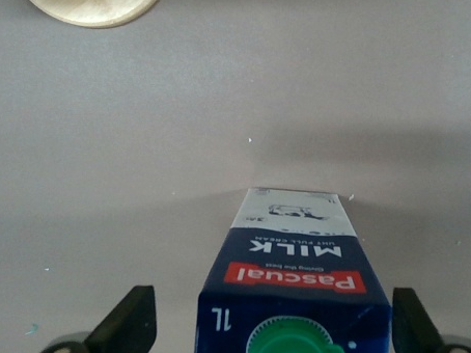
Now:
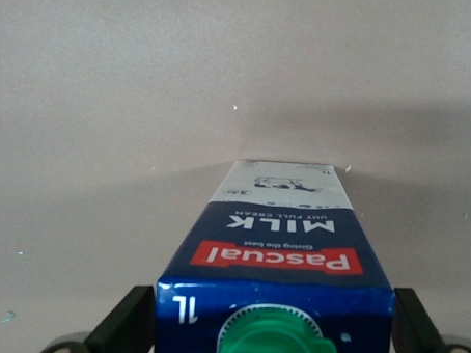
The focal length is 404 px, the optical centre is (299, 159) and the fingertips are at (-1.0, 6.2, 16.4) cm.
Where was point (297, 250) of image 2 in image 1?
[310, 272]
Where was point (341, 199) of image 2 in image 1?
[346, 227]
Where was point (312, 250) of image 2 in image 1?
[323, 272]
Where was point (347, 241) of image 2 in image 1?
[352, 264]
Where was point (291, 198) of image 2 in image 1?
[302, 226]
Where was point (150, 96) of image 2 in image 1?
[174, 128]
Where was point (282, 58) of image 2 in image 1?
[294, 96]
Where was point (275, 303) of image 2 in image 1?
[294, 315]
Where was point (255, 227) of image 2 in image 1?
[273, 251]
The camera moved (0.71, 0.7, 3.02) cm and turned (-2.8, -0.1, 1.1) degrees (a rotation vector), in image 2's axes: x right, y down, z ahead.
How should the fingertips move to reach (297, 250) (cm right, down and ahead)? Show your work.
Match in image 1: (310, 272)
Lens distortion: small
With the camera's turn undone = (310, 272) rotated by (2.8, 0.1, -1.1) degrees = (313, 251)
Parallax in x = 313 − 297 = 16 px
Pixels from centre = 313 − 299 = 14 px
Depth = (focal length × move right − pixels from centre × move ahead) / parallax = (404 × 0.71 − 14 × 3.02) / 16 = (286.84 − 42.28) / 16 = 244.56 / 16 = 15.3 cm
Right of the camera = (x − centre x) × depth / focal length = (297 − 299) × 15.3 / 404 = -0.1 cm
Down from the camera = (y − centre y) × depth / focal length = (250 − 159) × 15.3 / 404 = 3.4 cm
Offset = (right, down, depth) − fingertips = (-0.1, 3.4, 15.3) − (-1.0, 6.2, 16.4) = (0.9, -2.8, -1.1) cm
Would closing now pinch that exact spot? no
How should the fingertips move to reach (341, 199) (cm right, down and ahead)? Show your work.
Match in image 1: (346, 227)
Lens distortion: small
With the camera's turn undone = (346, 227) rotated by (2.8, 0.1, -1.1) degrees = (347, 206)
Parallax in y = 206 − 199 = 7 px, too small to triangulate
Depth by eye ≈ 21.8 cm
Right of the camera = (x − centre x) × depth / focal length = (341 − 299) × 21.8 / 404 = 2.3 cm
Down from the camera = (y − centre y) × depth / focal length = (199 − 159) × 21.8 / 404 = 2.2 cm
Offset = (right, down, depth) − fingertips = (2.3, 2.2, 21.8) − (-1.0, 6.2, 16.4) = (3.3, -4.0, 5.4) cm
Would closing now pinch that exact spot? no
